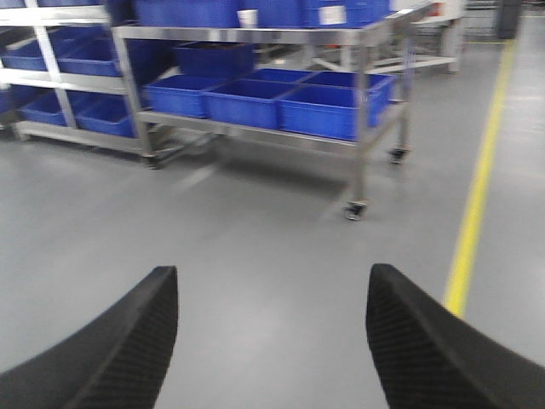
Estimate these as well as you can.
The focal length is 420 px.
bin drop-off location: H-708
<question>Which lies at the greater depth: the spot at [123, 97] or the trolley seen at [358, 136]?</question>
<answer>the spot at [123, 97]</answer>
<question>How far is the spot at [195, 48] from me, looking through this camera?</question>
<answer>2.64 meters</answer>
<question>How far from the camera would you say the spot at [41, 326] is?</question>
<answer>1.57 meters</answer>
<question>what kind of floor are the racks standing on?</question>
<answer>they're on a smooth, slightly shiny grey floor.</answer>
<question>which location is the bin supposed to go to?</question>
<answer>location H-708</answer>
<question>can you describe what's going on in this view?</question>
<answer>two dark gripper fingers are in the foreground over an open stretch of grey floor. behind them are metal racks on wheels holding lots of blue bins, and a yellow line runs along the floor on the right.</answer>
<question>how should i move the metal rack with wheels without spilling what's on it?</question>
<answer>push it slowly and steadily by its frame so the bins don't slide off.</answer>
